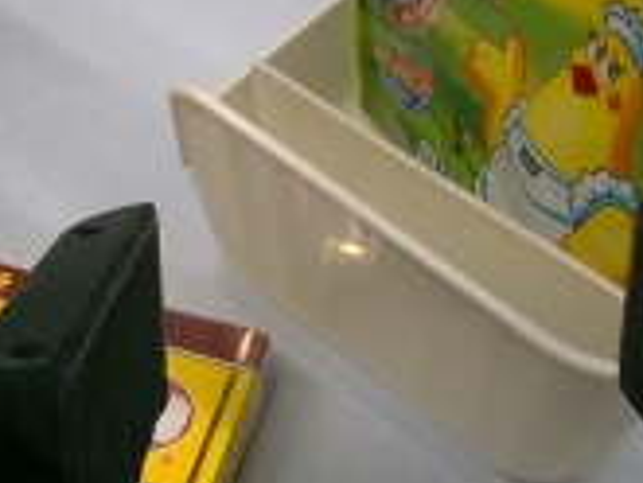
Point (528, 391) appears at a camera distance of 17 centimetres.
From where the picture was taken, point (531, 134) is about 19 centimetres away.
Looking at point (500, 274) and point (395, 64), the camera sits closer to point (500, 274).
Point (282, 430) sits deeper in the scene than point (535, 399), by 7 centimetres.
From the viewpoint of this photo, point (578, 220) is 19 centimetres away.
